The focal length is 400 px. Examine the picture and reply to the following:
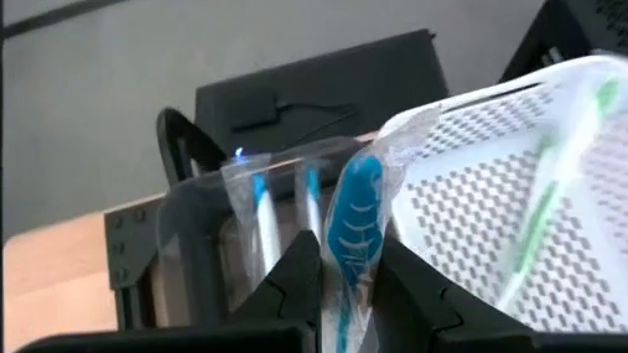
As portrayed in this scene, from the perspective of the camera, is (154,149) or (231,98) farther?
(154,149)

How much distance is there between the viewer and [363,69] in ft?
2.56

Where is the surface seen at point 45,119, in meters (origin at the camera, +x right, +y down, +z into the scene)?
(-0.950, -0.201, 1.392)

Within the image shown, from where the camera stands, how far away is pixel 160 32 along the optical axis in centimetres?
140.9

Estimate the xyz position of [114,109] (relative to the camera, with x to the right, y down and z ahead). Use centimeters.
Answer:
(-68.1, -22.8, 135.3)

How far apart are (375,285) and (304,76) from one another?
0.75 m

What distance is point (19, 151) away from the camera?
137.5cm

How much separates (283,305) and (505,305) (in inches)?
9.79

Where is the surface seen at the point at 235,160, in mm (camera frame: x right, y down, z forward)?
(-47, -10, 240)

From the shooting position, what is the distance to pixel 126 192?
4.144 ft

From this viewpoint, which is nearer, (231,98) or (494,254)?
(494,254)

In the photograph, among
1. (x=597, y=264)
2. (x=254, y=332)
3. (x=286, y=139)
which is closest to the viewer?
(x=254, y=332)

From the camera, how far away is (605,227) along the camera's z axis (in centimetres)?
26.6

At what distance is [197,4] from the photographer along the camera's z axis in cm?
141.6

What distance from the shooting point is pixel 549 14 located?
2.193ft

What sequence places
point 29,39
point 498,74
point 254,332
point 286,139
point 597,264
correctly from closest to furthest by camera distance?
point 254,332 < point 597,264 < point 286,139 < point 498,74 < point 29,39

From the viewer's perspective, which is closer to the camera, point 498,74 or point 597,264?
point 597,264

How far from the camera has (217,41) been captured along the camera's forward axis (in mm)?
1359

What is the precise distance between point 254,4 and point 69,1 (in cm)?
75.9

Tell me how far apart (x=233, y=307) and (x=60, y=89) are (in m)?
1.47

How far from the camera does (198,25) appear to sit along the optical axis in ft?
4.56

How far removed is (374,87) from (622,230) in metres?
0.56

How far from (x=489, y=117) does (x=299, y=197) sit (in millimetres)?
131
